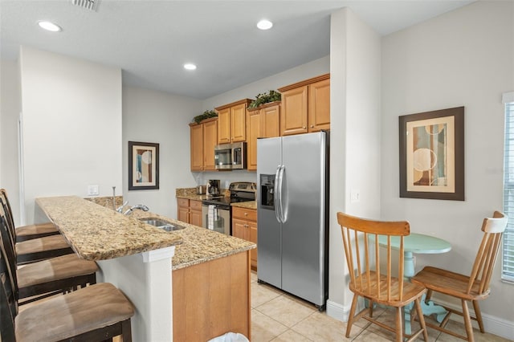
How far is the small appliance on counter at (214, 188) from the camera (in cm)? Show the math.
Edges: (213, 179), (213, 196)
Physical size ~ 32.6 cm
Size in the image = 196 - 179 = 17 px
Focal length ~ 260 px
Depth = focal length * physical size / size in the image = 260 * 32.6 / 17 = 498.6 cm
